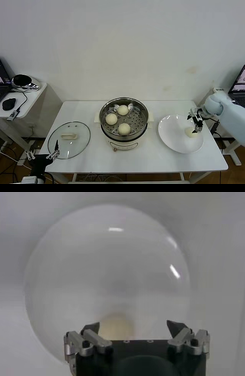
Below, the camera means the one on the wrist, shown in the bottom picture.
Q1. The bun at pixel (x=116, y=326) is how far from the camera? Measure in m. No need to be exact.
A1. roughly 0.33m

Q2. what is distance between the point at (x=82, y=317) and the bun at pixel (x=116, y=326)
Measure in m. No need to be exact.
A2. roughly 0.07m

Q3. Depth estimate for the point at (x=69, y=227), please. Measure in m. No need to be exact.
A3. roughly 0.29m

